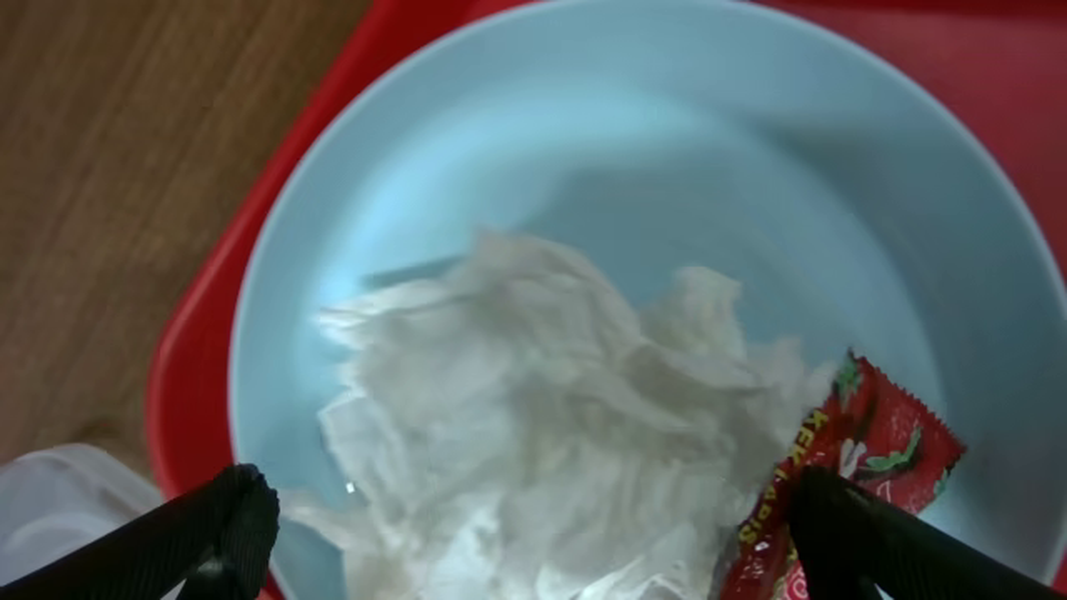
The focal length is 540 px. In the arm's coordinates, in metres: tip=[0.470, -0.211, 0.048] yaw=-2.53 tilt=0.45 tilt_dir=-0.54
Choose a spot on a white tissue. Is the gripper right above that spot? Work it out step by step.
White tissue: at (561, 427)
Where the gripper would land: (556, 441)
Error right in the image ≈ 0.001 m
Error up in the image ≈ 0.003 m
Image right, in the arm's axes = (cos(yaw), sin(yaw)) = (cos(-2.53), sin(-2.53)) = (-0.819, -0.574)
Image up, in the arm's axes = (-sin(yaw), cos(yaw)) = (0.574, -0.819)
Move = error right · image right + error up · image up = 0.001 · (-0.819, -0.574) + 0.003 · (0.574, -0.819) = (0.001, -0.003) m
New position = tip + move = (0.470, -0.211) + (0.001, -0.003) = (0.471, -0.214) m
Length of the move = √(0.001² + (-0.003)²) = 0.003 m
Lined up (within 0.02 m)? 0.003 < 0.02, so yes
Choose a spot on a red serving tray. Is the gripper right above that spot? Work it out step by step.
Red serving tray: at (979, 49)
Where the gripper would land: (556, 441)
Error right in the image ≈ 0.094 m
Error up in the image ≈ 0.092 m
Image right, in the arm's axes = (cos(yaw), sin(yaw)) = (cos(-2.53), sin(-2.53)) = (-0.819, -0.574)
Image up, in the arm's axes = (-sin(yaw), cos(yaw)) = (0.574, -0.819)
Move = error right · image right + error up · image up = 0.094 · (-0.819, -0.574) + 0.092 · (0.574, -0.819) = (-0.024, -0.129) m
New position = tip + move = (0.470, -0.211) + (-0.024, -0.129) = (0.446, -0.340) m
Length of the move = √((-0.024)² + (-0.129)²) = 0.131 m
Lined up (within 0.02 m)? 0.131 ≥ 0.02, so no
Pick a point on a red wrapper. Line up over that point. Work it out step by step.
Red wrapper: at (872, 435)
Where the gripper would land: (556, 441)
Error right in the image ≈ 0.063 m
Error up in the image ≈ 0.008 m
Image right, in the arm's axes = (cos(yaw), sin(yaw)) = (cos(-2.53), sin(-2.53)) = (-0.819, -0.574)
Image up, in the arm's axes = (-sin(yaw), cos(yaw)) = (0.574, -0.819)
Move = error right · image right + error up · image up = 0.063 · (-0.819, -0.574) + 0.008 · (0.574, -0.819) = (-0.047, -0.043) m
New position = tip + move = (0.470, -0.211) + (-0.047, -0.043) = (0.423, -0.254) m
Length of the move = √((-0.047)² + (-0.043)²) = 0.064 m
Lined up before the move (within 0.02 m)? 0.064 ≥ 0.02, so no
